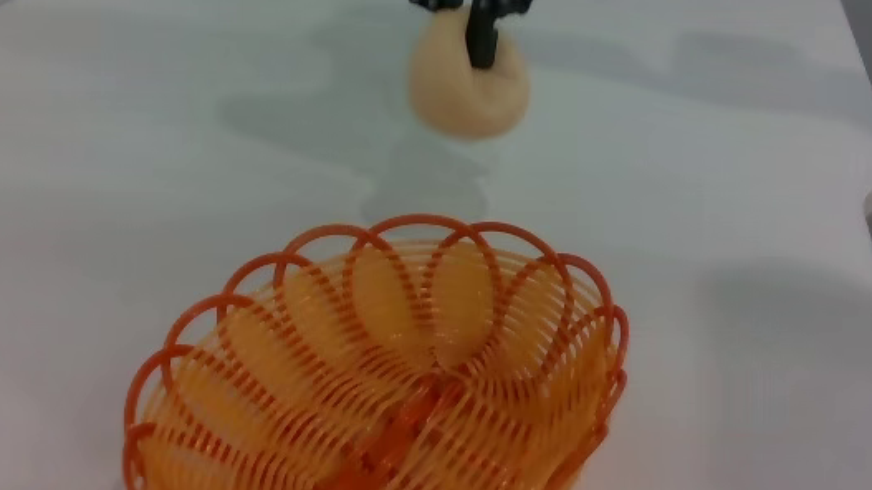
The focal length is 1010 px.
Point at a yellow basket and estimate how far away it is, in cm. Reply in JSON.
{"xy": [422, 381], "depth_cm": 36.6}
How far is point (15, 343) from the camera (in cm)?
39.6
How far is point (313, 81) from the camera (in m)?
0.619
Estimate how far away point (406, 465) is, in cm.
33.0
